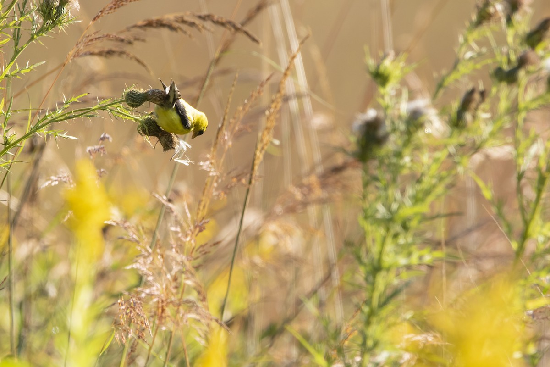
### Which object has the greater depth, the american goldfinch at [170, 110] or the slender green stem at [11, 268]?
slender green stem

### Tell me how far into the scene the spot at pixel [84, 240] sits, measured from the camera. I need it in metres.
1.35

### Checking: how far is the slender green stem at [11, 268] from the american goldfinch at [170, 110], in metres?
0.47

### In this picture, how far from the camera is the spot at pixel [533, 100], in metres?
1.44

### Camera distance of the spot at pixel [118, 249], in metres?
1.75

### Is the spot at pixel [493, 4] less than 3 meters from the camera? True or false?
True.

